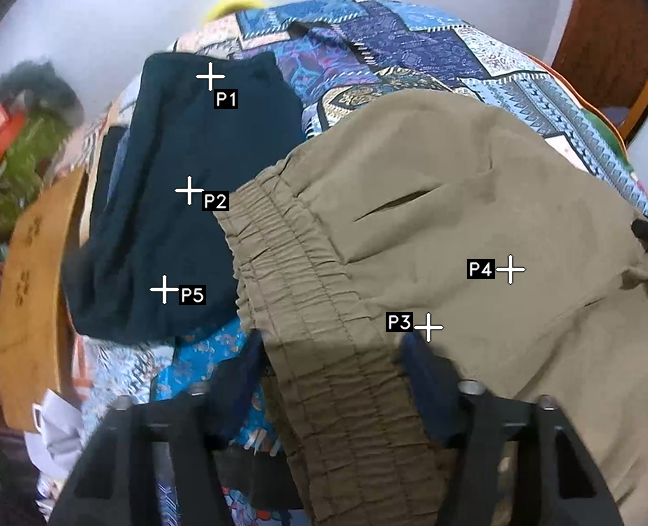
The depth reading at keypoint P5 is 8.0 in.
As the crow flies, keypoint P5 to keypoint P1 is 9.7 in.
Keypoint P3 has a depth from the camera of 4.4 in.
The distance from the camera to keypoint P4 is 4.9 in.
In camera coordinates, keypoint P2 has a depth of 8.9 in.
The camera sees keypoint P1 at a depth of 9.9 in.
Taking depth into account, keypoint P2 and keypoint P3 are 8.9 in apart.
